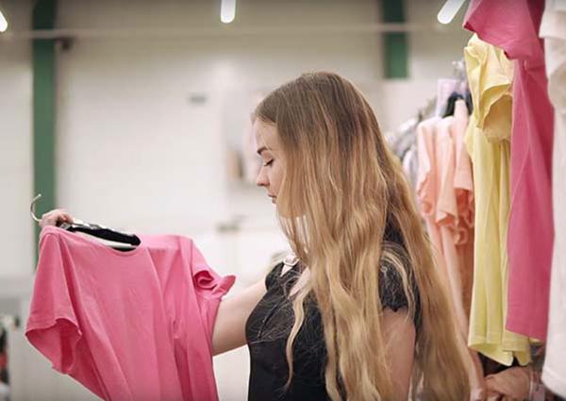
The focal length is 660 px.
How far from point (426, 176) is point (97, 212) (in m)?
3.46

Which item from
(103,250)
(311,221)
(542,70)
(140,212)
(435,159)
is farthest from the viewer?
(140,212)

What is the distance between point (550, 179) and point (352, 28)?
4.10 meters

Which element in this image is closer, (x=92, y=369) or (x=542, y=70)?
(x=542, y=70)

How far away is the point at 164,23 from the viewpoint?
199 inches

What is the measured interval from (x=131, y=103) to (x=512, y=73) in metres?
4.01

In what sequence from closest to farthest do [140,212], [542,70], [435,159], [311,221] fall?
[542,70]
[311,221]
[435,159]
[140,212]

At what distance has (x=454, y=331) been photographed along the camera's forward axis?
1.38 m

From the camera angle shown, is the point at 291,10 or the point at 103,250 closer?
the point at 103,250

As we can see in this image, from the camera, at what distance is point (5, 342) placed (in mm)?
4031

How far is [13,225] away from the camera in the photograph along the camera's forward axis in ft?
16.1

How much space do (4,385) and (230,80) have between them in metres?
2.60

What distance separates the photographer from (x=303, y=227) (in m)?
1.36

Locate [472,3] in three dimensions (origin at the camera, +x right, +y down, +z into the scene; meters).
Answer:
(0.32, -0.34, 1.13)

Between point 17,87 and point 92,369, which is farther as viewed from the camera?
point 17,87

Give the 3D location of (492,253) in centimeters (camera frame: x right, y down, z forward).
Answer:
(45, 11, 144)

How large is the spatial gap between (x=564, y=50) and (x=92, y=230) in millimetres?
1129

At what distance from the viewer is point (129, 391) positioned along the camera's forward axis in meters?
1.51

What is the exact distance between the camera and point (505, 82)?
4.27 feet

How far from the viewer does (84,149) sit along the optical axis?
497 centimetres

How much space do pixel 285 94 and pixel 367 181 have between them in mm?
255

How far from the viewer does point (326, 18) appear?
16.5 ft

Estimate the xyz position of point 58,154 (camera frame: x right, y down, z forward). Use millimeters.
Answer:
(-1678, -346, 4980)
